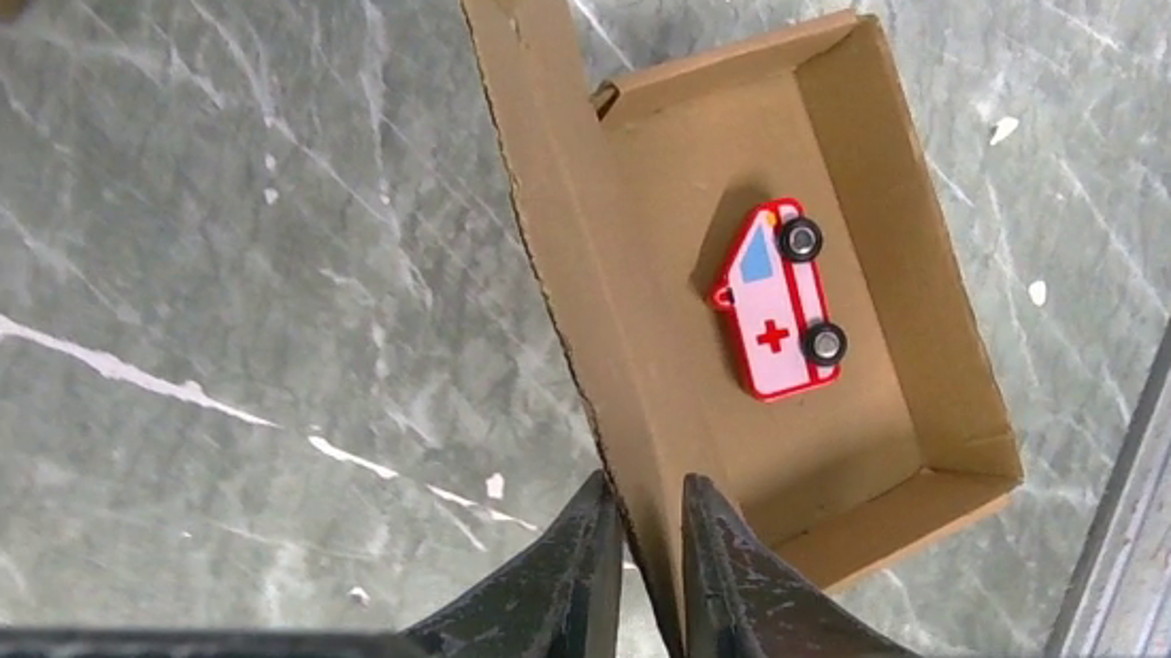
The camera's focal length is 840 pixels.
The 3D distance between the box at 805,109 and the red toy ambulance at 769,290 comes to 7 cm.
Measured across, the red toy ambulance at 769,290 comes to 4 cm.
Physically, the red toy ambulance at 769,290 is about 7 cm in length.
The range from the camera to the red toy ambulance at 769,290 is 31 cm.
